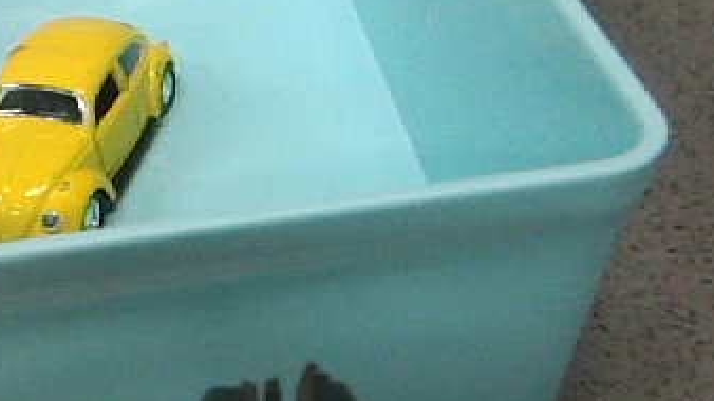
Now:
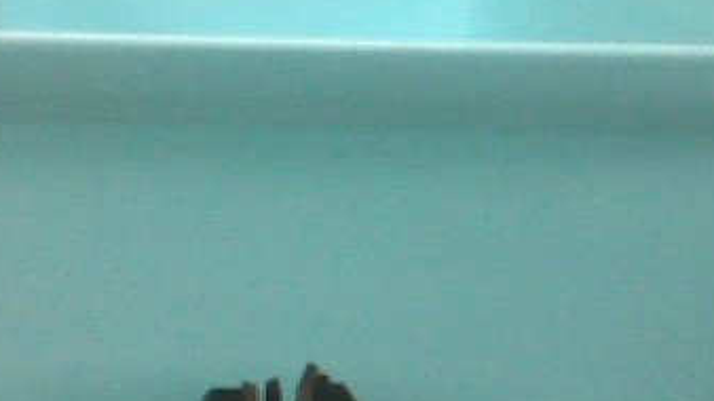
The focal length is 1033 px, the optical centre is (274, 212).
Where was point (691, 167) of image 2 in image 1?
[480, 266]
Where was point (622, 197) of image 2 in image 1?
[421, 296]
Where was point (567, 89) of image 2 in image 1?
[352, 235]
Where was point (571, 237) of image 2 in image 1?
[380, 329]
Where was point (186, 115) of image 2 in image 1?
out of view
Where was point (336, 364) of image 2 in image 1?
out of view
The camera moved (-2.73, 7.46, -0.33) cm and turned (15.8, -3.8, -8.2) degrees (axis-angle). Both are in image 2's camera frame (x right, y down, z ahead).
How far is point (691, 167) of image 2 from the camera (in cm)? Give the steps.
Match in image 1: (480, 266)
Lens distortion: small
Without the rotation = (480, 266) rotated by (-15.8, 3.8, 8.2) degrees = (535, 603)
Shift in y = 603 - 167 = 436 px
Pixels from centre = 603 - 212 = 391 px
Depth = (focal length · move down - pixels from centre · move ahead) / shift = (1033 · 7.46 - 391 · (-0.33)) / 436 = (7706.18 - (-129.03)) / 436 = 7835.21 / 436 = 18.0 cm
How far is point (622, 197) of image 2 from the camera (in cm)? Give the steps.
Match in image 1: (421, 296)
Lens distortion: small
Without the rotation = (421, 296) rotated by (-15.8, 3.8, 8.2) degrees = (468, 627)
Shift in y = 627 - 197 = 430 px
Pixels from centre = 627 - 212 = 415 px
Depth = (focal length · move down - pixels from centre · move ahead) / shift = (1033 · 7.46 - 415 · (-0.33)) / 430 = (7706.18 - (-136.95)) / 430 = 7843.13 / 430 = 18.2 cm
